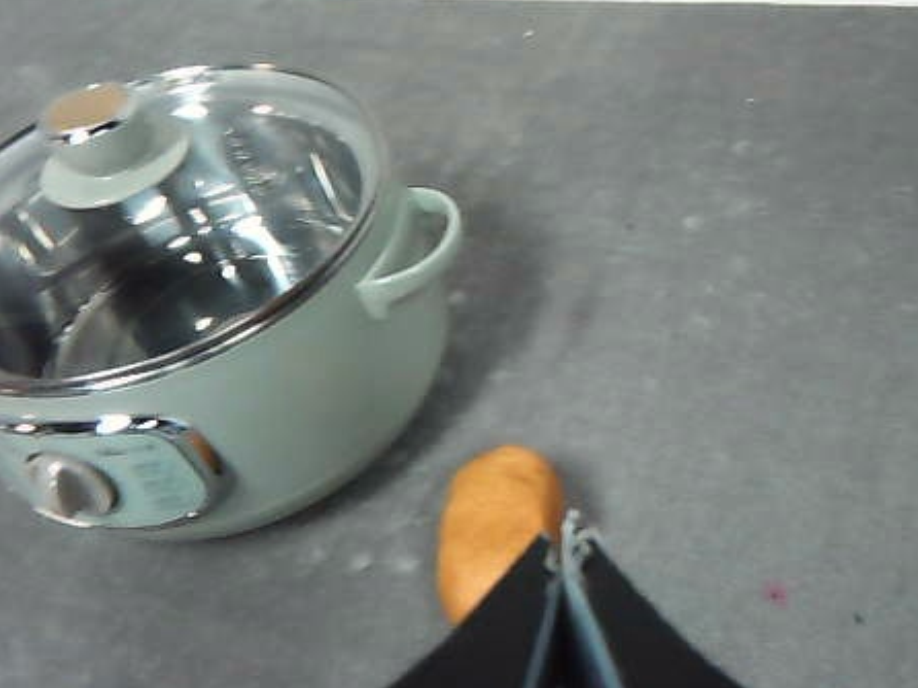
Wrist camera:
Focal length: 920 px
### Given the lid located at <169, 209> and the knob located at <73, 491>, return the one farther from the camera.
the lid

